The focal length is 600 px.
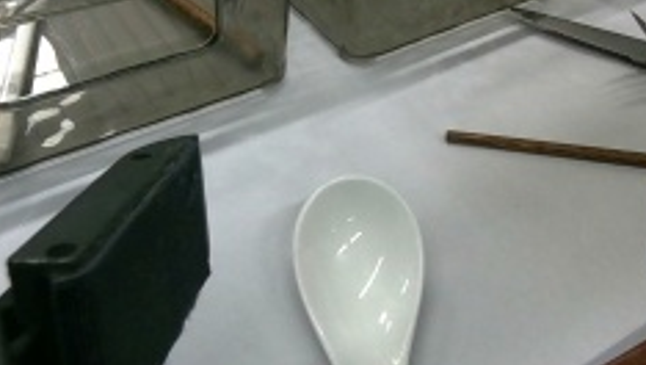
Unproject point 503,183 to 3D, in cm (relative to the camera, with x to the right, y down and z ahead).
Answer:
(7.3, 0.1, 23.8)

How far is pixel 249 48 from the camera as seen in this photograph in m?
0.24

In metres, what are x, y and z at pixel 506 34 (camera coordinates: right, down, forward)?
(0.098, -0.079, 0.307)

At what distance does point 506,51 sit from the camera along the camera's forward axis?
29.7 centimetres

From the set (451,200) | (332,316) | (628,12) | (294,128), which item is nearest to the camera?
(332,316)

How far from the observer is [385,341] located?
0.18 m

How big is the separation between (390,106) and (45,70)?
14.6 cm

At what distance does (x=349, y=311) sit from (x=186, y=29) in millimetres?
167

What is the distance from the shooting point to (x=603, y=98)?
0.914ft

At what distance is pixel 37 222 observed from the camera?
212mm

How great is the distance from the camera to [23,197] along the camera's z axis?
8.60 inches

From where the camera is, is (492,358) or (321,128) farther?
(321,128)

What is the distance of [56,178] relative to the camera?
0.739ft

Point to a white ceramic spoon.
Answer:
[357,272]

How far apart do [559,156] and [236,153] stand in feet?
0.45

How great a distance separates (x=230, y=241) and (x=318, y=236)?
34mm

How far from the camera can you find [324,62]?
28.0 cm
